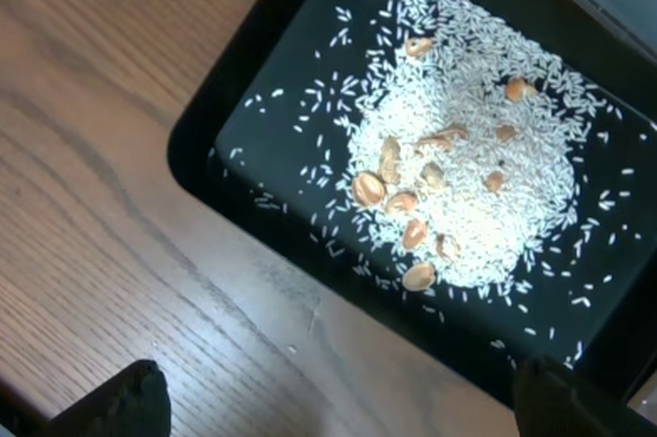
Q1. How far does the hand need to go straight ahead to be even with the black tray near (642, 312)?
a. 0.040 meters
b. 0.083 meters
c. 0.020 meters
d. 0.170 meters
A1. d. 0.170 meters

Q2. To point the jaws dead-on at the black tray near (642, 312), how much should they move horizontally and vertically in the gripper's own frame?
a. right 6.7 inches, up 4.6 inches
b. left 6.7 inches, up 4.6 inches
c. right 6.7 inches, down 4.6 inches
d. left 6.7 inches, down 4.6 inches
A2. c. right 6.7 inches, down 4.6 inches

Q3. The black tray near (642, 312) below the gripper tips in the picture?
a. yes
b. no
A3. b. no

